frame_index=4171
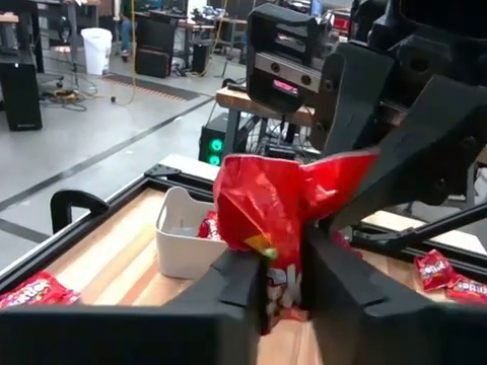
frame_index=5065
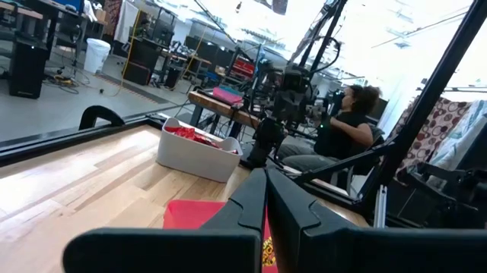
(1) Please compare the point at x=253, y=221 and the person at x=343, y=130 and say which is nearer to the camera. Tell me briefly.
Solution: The point at x=253, y=221, I think.
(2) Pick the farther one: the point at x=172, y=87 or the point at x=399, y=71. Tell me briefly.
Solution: Farther: the point at x=172, y=87
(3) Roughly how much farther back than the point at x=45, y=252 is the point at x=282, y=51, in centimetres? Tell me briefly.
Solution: Looks like 430 centimeters.
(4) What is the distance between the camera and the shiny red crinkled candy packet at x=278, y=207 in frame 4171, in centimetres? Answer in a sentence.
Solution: The camera is 9 centimeters from the shiny red crinkled candy packet at x=278, y=207 in frame 4171.
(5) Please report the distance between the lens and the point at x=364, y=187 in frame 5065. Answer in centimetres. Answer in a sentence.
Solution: Its depth is about 76 centimeters.
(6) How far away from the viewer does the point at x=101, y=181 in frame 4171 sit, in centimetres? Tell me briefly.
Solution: Roughly 236 centimeters from the viewpoint.
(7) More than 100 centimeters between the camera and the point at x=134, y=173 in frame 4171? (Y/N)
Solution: Y
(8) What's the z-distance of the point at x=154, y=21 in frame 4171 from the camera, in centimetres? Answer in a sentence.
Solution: That's 496 centimeters.
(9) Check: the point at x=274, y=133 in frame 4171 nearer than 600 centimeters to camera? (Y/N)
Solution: Y
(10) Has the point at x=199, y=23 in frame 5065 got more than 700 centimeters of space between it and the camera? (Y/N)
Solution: N
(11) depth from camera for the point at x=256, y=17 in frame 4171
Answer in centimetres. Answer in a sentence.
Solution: That's 17 centimeters.
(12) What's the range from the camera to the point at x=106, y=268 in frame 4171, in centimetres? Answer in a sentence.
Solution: It's 48 centimeters away.
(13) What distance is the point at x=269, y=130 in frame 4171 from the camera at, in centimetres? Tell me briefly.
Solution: Around 296 centimeters.
